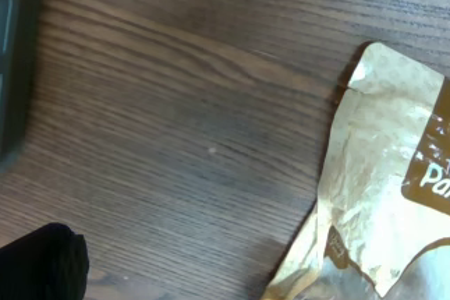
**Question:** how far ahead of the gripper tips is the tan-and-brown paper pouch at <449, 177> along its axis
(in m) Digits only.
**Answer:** 0.113

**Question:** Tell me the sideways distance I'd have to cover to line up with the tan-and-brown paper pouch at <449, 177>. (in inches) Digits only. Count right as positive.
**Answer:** 3.1

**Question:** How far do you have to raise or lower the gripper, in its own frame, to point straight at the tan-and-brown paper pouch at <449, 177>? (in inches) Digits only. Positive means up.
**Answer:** -2.6

